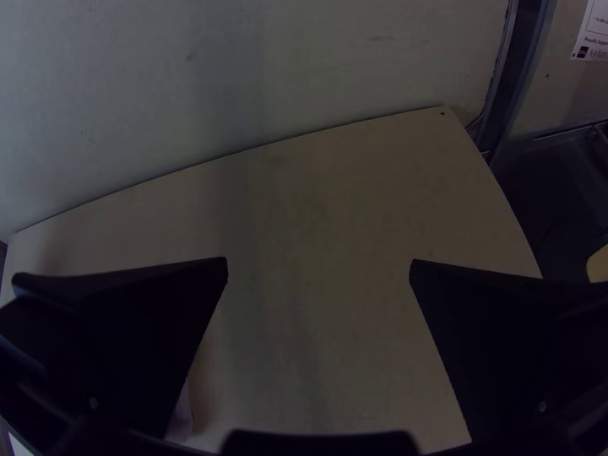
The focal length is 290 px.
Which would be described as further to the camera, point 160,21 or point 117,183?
point 117,183

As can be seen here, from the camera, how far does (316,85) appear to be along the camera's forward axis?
0.389 metres

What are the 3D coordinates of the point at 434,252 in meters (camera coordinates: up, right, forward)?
(-0.034, 0.160, 0.334)

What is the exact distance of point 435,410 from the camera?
0.837 ft

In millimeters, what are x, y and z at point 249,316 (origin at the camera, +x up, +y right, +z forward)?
(-111, -68, 346)

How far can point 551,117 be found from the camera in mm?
481

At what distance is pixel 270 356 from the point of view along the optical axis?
0.321m

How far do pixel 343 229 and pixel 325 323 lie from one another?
12.3 centimetres

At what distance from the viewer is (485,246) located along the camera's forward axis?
0.321 m

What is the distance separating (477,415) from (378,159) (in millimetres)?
385

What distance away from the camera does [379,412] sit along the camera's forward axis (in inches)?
10.61

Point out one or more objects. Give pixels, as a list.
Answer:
- t-shirt (182, 417)

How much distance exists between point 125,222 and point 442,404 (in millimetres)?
550

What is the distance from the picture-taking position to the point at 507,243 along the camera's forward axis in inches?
12.34

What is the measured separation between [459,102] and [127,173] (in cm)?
64.5

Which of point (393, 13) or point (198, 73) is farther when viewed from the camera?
point (198, 73)

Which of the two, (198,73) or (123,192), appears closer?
(198,73)

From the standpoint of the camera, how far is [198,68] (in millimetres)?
334
